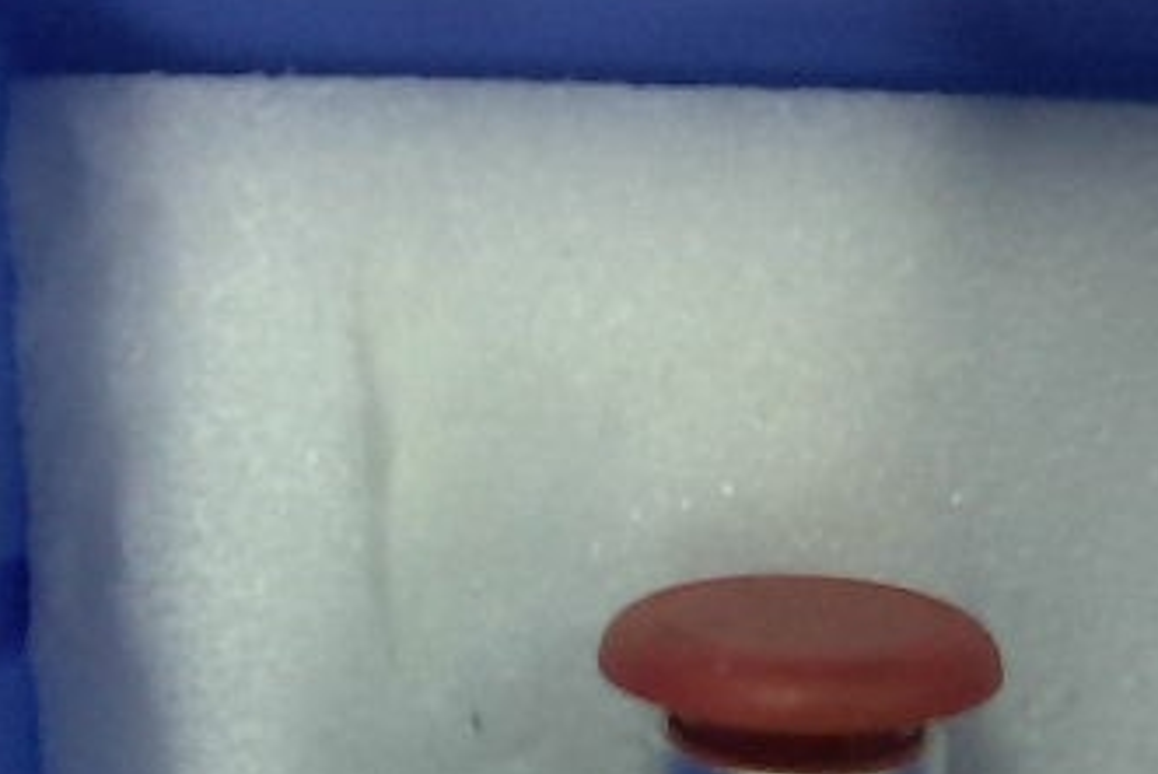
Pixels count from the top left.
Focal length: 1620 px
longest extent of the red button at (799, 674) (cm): 3.6
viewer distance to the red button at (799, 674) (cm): 14.0
